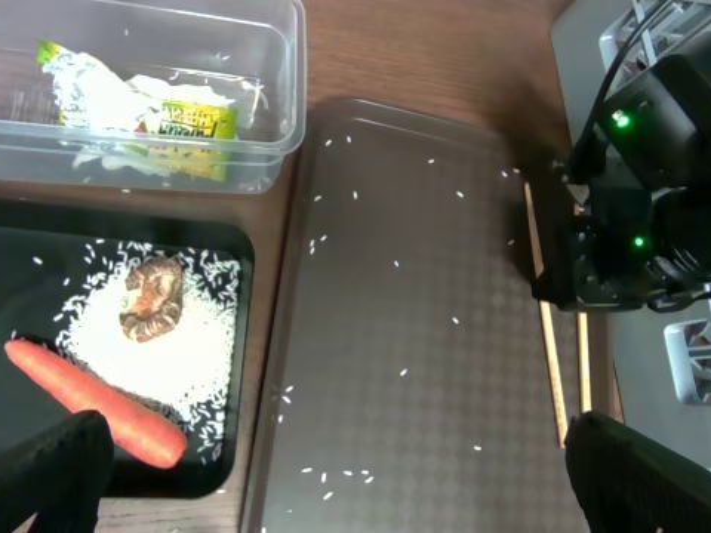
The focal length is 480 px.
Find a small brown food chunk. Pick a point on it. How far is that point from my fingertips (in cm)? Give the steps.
Where the fingertips would meet: at (338, 437), depth ≈ 9.5 cm
Small brown food chunk: at (150, 316), depth ≈ 33.5 cm
Forward = object depth − fingertip depth = 33.5 − 9.5 = 24.0 cm
Right of the fingertips ≈ -13.3 cm
Down from the fingertips ≈ 0.0 cm
Distance = √(forward² + right² + down²) = √(24.0² + (-13.3)² + 0.0²) = 27.4 cm
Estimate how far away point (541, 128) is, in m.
0.493
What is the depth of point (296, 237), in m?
0.399
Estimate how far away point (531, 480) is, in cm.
39.2
